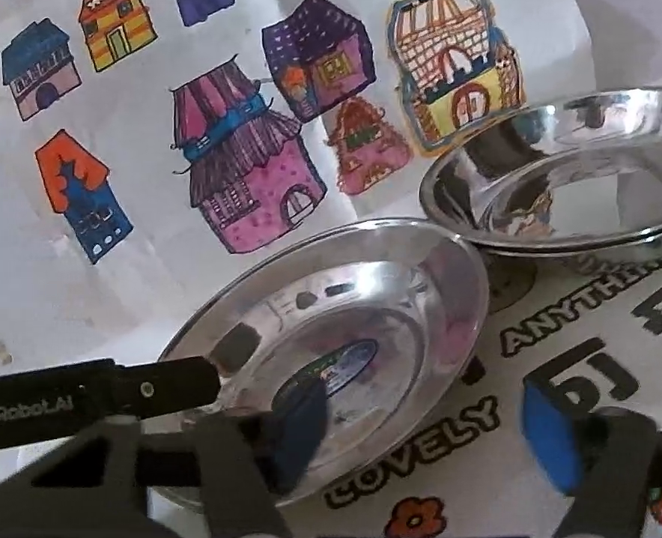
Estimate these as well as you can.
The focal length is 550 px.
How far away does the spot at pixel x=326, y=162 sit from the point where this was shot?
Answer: I'd say 337 mm.
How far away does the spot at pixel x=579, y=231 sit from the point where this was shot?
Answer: I'd say 225 mm.
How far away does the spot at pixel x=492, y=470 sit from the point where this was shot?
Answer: I'd say 159 mm.
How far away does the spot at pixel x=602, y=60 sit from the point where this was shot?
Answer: I'd say 343 mm.
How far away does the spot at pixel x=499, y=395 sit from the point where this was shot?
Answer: I'd say 183 mm.
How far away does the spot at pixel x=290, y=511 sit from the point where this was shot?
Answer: I'd say 179 mm.
